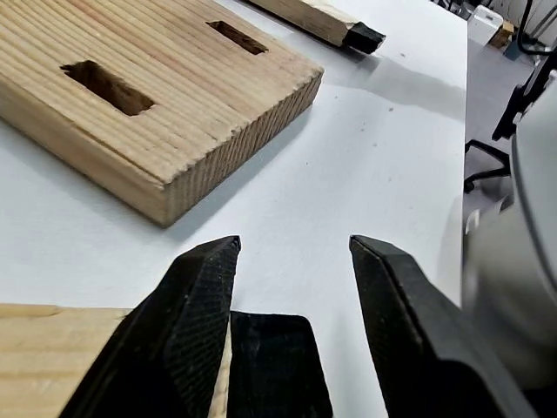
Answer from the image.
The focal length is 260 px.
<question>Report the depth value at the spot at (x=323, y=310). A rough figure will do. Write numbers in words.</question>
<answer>One hundred eighteen millimetres.</answer>
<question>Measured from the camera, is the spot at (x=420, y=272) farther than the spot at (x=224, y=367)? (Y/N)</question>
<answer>N.</answer>
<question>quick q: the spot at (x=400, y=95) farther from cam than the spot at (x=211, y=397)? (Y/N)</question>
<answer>Y.</answer>
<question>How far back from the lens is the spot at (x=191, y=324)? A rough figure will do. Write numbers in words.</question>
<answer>Sixty-one millimetres.</answer>
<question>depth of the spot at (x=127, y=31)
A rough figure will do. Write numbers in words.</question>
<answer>One hundred forty-two millimetres.</answer>
